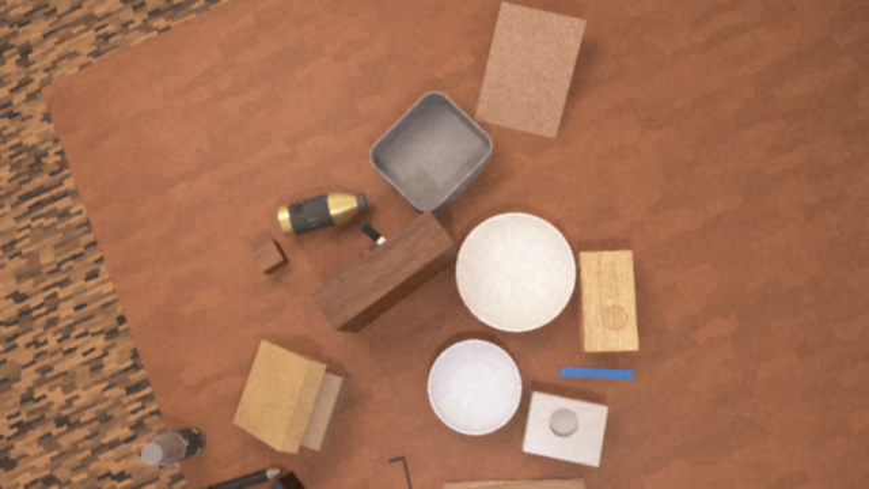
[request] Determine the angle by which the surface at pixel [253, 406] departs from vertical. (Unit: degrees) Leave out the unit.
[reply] 51
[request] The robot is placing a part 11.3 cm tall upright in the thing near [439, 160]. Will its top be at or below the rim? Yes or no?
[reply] no
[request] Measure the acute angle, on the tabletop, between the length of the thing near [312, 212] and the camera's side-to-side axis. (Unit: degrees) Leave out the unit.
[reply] 13
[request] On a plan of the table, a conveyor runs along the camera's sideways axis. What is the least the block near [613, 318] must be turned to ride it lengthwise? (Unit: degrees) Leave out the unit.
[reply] 88
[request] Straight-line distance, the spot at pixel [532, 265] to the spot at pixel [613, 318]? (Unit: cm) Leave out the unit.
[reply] 14.7
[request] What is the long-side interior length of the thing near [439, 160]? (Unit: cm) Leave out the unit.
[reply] 15.3
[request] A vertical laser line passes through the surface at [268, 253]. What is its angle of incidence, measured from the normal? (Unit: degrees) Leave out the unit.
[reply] 1
